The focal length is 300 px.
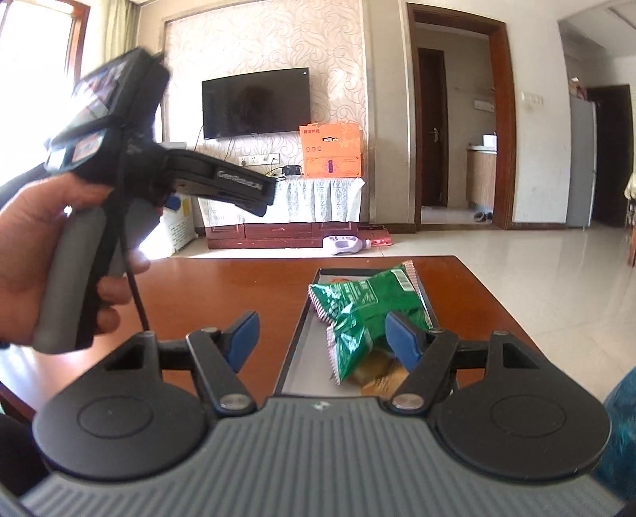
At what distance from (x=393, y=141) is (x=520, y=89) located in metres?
1.530

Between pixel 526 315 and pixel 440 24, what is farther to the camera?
pixel 440 24

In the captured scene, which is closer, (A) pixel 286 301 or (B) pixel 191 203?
(A) pixel 286 301

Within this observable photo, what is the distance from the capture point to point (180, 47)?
7.105ft

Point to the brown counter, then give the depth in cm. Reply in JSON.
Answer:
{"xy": [223, 286], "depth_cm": 55.6}

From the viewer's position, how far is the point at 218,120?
7.611 ft

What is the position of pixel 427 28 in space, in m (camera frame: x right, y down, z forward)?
(1.419, -2.936, 3.002)

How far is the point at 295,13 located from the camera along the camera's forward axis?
206.0 cm

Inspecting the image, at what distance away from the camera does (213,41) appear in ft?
7.081

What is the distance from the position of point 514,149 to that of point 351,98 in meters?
1.670

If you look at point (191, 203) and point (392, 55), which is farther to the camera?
point (191, 203)

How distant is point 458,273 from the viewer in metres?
0.570

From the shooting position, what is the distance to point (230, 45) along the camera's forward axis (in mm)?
2178

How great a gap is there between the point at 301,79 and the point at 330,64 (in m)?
0.310

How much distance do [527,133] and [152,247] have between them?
3.634 meters

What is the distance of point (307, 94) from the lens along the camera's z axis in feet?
7.359

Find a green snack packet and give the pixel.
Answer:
(360, 306)

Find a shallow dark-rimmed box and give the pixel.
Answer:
[299,318]

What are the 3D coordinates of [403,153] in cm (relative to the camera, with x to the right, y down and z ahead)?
(69.3, -79.2, 240.3)

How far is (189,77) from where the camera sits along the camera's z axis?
2.274 meters
